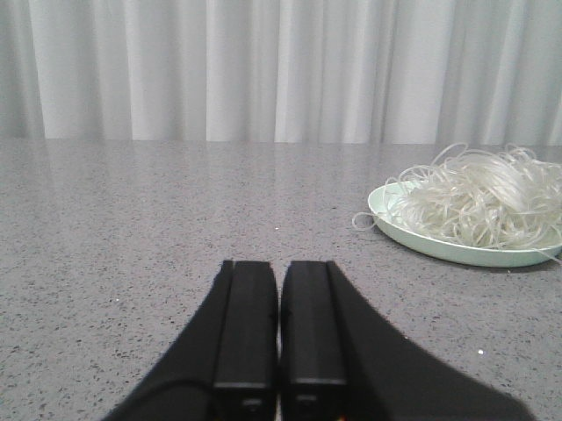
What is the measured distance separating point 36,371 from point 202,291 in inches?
4.37

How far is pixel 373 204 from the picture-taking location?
44.1cm

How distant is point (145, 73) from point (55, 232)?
0.430m

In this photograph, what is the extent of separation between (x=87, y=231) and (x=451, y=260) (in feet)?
1.073

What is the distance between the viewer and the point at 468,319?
286 millimetres

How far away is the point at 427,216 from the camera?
0.375 metres

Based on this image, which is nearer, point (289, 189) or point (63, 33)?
point (289, 189)

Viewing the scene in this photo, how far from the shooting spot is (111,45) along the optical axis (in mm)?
745

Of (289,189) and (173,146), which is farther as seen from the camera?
(173,146)

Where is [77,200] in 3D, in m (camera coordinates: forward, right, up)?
(0.484, -0.228, -0.010)

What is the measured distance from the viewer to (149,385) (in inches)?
2.62

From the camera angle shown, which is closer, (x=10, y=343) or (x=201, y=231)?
(x=10, y=343)

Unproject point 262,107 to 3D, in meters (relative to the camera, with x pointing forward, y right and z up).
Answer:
(0.794, -0.036, 0.155)

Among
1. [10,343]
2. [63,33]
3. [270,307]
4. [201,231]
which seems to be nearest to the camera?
[270,307]

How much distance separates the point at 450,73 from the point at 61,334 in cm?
74.8

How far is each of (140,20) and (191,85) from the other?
0.432 ft

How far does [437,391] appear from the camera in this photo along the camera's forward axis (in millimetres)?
61

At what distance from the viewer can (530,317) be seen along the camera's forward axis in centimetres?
29.1

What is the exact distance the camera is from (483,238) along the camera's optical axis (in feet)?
1.165

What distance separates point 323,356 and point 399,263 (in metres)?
0.294

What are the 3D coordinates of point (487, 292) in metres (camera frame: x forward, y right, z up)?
(0.318, 0.151, -0.074)

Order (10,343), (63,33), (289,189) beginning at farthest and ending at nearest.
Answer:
(63,33), (289,189), (10,343)

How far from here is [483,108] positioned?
81.5cm
